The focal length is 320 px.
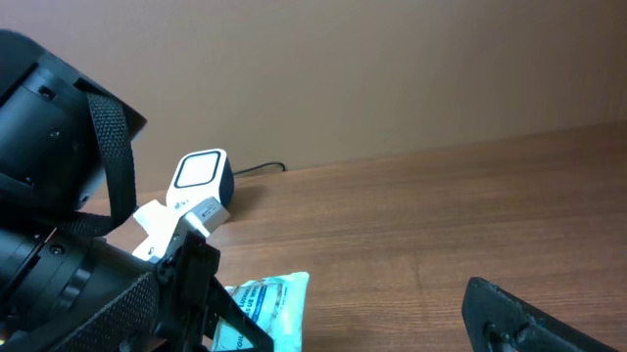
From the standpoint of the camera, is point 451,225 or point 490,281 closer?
point 490,281

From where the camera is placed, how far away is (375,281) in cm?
33.7

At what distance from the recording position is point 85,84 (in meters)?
0.131

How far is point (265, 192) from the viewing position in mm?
577

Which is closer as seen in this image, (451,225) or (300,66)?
(451,225)

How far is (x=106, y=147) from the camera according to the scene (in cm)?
13.8

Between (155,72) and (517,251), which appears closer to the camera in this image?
(517,251)

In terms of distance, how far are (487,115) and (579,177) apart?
0.602 feet

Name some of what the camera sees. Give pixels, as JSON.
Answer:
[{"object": "pack", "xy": [269, 297]}]

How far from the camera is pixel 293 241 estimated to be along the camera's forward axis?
0.429 m

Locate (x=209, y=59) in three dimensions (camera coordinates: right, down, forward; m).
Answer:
(-0.178, -0.204, 0.556)

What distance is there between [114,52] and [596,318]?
2.419 ft

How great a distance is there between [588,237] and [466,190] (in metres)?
0.148

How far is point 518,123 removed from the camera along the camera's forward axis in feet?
1.871

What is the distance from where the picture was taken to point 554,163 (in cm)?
47.1

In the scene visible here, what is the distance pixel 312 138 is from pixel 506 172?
1.083 feet

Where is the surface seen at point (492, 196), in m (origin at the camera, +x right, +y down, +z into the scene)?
(0.248, 0.029, 0.432)

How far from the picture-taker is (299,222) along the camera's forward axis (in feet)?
1.535
